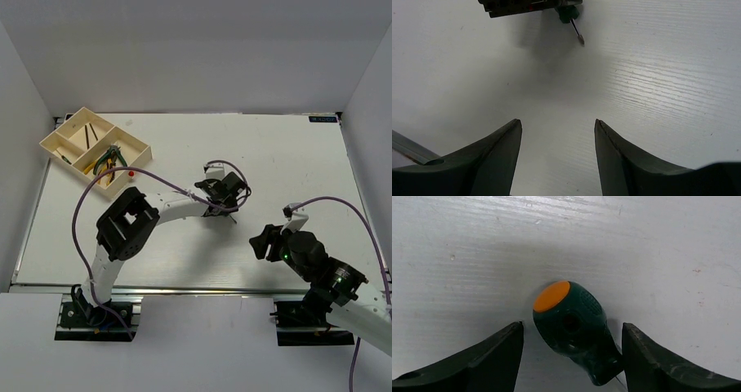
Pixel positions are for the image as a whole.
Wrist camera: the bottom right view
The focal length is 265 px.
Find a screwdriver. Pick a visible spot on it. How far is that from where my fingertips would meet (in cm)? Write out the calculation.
Where the fingertips would meet: at (570, 329), depth ≈ 14.9 cm
Screwdriver: at (565, 313), depth ≈ 12.2 cm
Forward = object depth - fingertip depth = 12.2 - 14.9 = -2.7 cm
Right of the fingertips ≈ -0.1 cm
Down from the fingertips ≈ -1.0 cm
Straight-line distance = √(forward² + right² + down²) = √((-2.7)² + (-0.1)² + (-1.0)²) = 2.9 cm
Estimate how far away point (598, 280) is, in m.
0.154
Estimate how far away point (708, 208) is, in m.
0.156
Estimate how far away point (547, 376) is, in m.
0.164
